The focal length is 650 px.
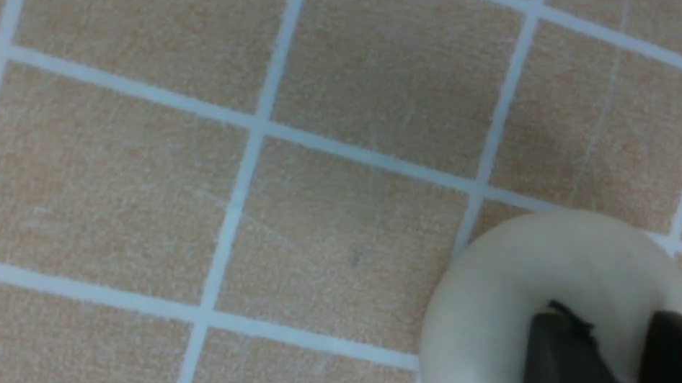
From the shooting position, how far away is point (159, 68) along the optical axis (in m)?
0.125

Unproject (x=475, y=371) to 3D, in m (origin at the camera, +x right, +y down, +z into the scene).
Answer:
(0.024, 0.032, 0.115)

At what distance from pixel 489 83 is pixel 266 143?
0.158 feet

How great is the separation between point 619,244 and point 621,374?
0.081 feet

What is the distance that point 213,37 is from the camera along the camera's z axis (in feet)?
0.413

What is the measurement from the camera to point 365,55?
0.131m

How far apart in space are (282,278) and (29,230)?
48 millimetres

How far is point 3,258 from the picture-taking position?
123mm

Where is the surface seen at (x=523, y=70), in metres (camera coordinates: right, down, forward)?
(0.038, -0.025, 0.137)

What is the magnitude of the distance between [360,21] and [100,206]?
6.2cm

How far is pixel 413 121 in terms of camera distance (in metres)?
0.134

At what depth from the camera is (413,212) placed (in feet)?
0.445

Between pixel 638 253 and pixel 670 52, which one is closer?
pixel 638 253

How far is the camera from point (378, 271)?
135 mm

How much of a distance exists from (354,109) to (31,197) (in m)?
0.063

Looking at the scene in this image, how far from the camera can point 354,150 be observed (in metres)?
0.132

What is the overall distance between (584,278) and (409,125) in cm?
4.5

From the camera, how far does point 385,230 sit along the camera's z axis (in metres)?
0.135

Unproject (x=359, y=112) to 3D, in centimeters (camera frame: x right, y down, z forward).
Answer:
(0.4, -1.6, 13.2)
